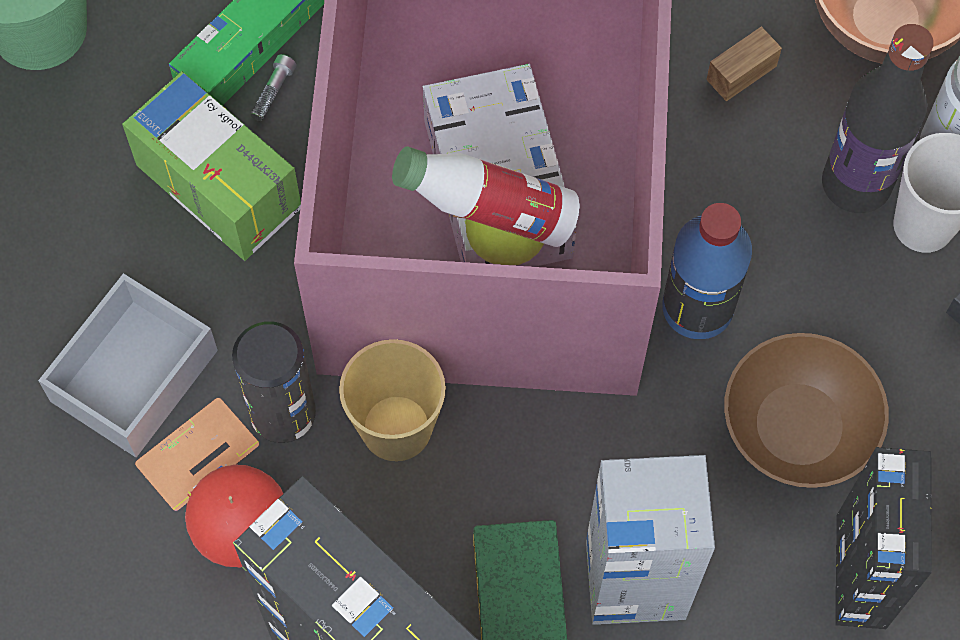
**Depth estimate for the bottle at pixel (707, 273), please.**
1.51 m.

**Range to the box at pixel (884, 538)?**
1.39 m.

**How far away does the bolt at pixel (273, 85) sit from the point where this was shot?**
1.70 m.

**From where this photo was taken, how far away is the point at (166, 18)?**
1.74 m.

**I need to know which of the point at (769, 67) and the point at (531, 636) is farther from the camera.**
The point at (769, 67).

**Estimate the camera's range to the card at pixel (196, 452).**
1.58 m.

